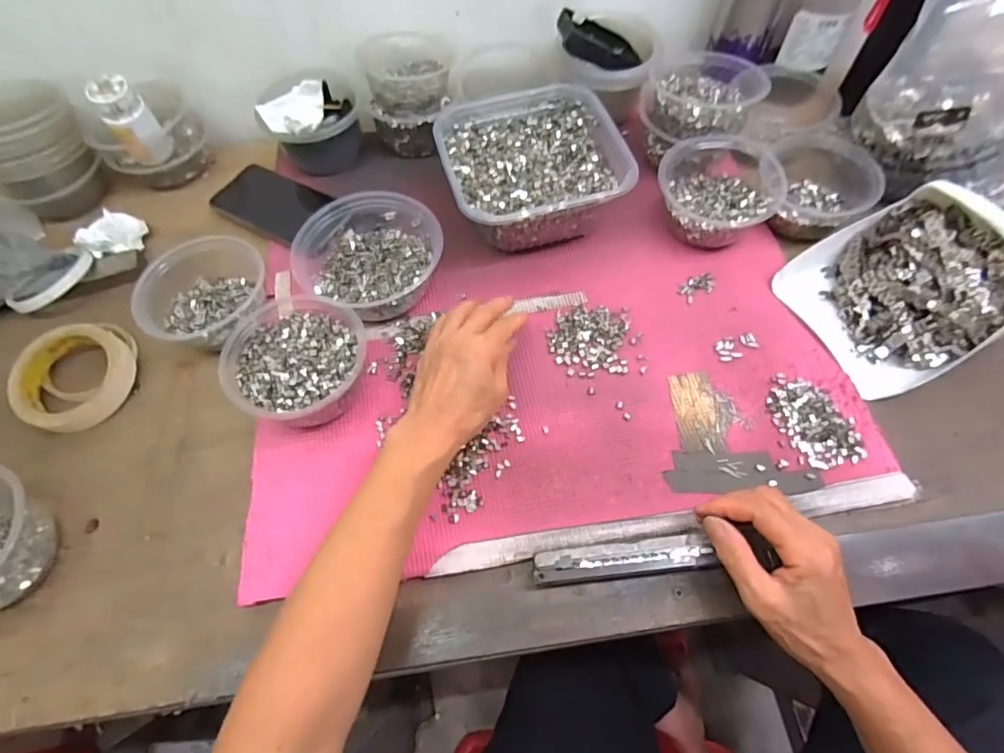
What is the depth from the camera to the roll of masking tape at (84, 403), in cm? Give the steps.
Opposite edges: (8, 378), (136, 378)
Physical span across the line of sight ≈ 11.8 cm
Span in pixels = 136 - 8 = 128 px
Focal length ≈ 520 px
Depth = focal length × physical span / span in pixels = 520 × 11.8 / 128 = 47.9 cm
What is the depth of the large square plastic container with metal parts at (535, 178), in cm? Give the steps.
Opposite edges: (452, 194), (630, 148)
Physical span across the line of sight ≈ 19.3 cm
Span in pixels = √((630 - 452)² + (194 - 148)²) = 184 px
Depth = focal length × physical span / span in pixels = 520 × 19.3 / 184 = 54.5 cm
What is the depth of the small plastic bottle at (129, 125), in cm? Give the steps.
Opposite edges: (98, 77), (161, 164)
Physical span across the line of sight ≈ 11.3 cm
Span in pixels = √((161 - 98)² + (164 - 77)²) = 107 px
Depth = focal length × physical span / span in pixels = 520 × 11.3 / 107 = 54.9 cm
